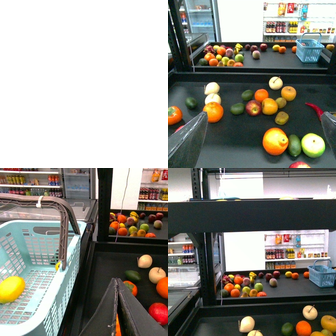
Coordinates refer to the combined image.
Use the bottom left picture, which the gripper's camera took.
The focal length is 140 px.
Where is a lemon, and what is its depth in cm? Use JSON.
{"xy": [10, 289], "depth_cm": 37.7}
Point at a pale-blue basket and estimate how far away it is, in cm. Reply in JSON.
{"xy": [43, 241], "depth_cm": 49.9}
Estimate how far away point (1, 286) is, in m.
0.380
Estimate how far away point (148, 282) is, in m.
0.728
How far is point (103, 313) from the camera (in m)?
0.069
